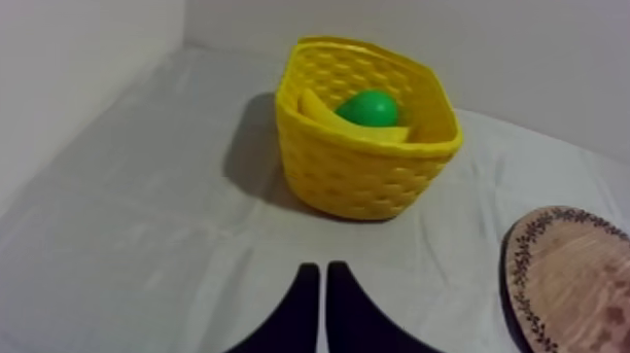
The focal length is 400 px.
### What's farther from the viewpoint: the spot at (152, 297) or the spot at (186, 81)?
the spot at (186, 81)

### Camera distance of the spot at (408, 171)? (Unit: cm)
37.1 centimeters

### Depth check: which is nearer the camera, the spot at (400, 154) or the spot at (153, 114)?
the spot at (400, 154)

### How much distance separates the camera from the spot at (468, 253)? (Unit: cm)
41.5 centimeters

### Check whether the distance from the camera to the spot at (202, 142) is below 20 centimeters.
no

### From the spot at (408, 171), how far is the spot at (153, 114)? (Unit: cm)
36.2 centimeters

